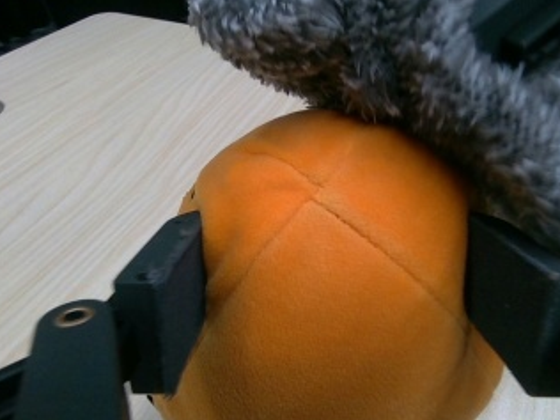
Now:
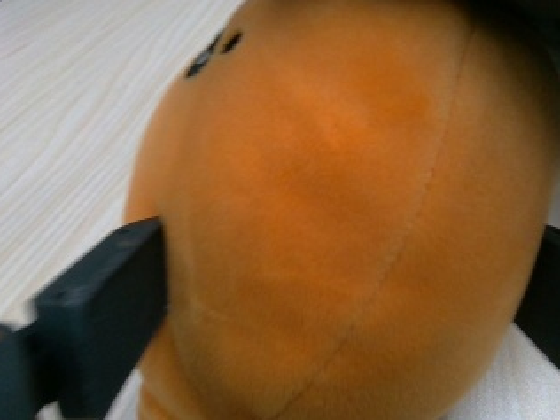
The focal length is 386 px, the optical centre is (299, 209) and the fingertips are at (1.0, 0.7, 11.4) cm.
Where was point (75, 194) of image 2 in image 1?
[107, 224]
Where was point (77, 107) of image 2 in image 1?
[112, 144]
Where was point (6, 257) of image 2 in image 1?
[43, 276]
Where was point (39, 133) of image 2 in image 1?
[78, 165]
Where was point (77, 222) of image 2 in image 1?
[107, 250]
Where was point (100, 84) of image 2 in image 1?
[133, 125]
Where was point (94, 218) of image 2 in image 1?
[123, 249]
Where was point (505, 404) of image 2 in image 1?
out of view
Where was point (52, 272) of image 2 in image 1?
[84, 292]
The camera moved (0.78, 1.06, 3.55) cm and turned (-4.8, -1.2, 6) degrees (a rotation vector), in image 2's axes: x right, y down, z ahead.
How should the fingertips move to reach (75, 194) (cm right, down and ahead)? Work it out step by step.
In image 1: (107, 224)
Lens distortion: small
With the camera's turn undone = (107, 224) rotated by (4.8, 1.2, -6) degrees = (118, 211)
Shift in x = 118 - 75 = 43 px
Pixels from centre = 118 - 299 = -181 px
Depth = (focal length * move right - pixels from centre * move ahead) / shift = (386 * 0.78 - (-181) * 3.55) / 43 = (301.08 - (-642.55)) / 43 = 943.63 / 43 = 21.9 cm
Right of the camera = (x - centre x) * depth / focal length = (75 - 299) * 21.9 / 386 = -12.7 cm
Down from the camera = (y - centre y) * depth / focal length = (194 - 209) * 21.9 / 386 = -0.9 cm
Offset = (right, down, depth) - fingertips = (-12.7, -0.9, 21.9) - (1.0, 0.7, 11.4) = (-13.7, -1.6, 10.5) cm
If I closed now, would that point be between the fingertips? no
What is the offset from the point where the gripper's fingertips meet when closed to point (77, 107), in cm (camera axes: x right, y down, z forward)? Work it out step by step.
In image 1: (112, 144)
Lens distortion: small
With the camera's turn undone = (112, 144) rotated by (4.8, 1.2, -6) degrees = (112, 131)
Shift in x = 112 - 77 = 35 px
Pixels from centre = 112 - 299 = -187 px
Depth = (focal length * move right - pixels from centre * move ahead) / shift = (386 * 0.78 - (-187) * 3.55) / 35 = (301.08 - (-663.85)) / 35 = 964.93 / 35 = 27.6 cm
Right of the camera ~ -16.1 cm
Down from the camera ~ -7.4 cm
Offset = (right, down, depth) - fingertips = (-16.1, -7.4, 27.6) - (1.0, 0.7, 11.4) = (-17.1, -8.1, 16.2) cm
If I closed now, would that point be between the fingertips? no
